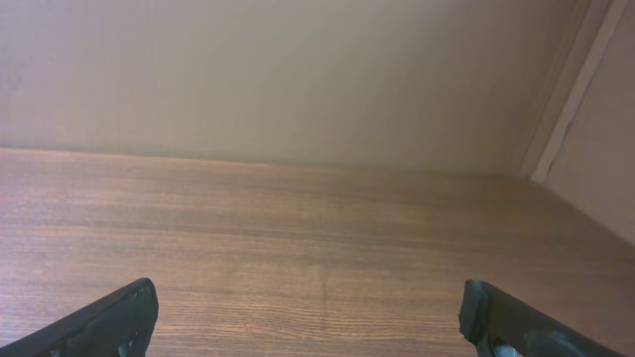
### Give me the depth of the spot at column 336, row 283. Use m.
~0.355 m

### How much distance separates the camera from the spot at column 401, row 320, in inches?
~12.4 in

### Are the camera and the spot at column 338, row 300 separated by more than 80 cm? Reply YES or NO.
NO

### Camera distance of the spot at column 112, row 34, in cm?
~52.7 cm

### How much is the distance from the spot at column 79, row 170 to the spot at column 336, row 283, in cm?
~47.2 cm

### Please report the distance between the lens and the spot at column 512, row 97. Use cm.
~61.8 cm

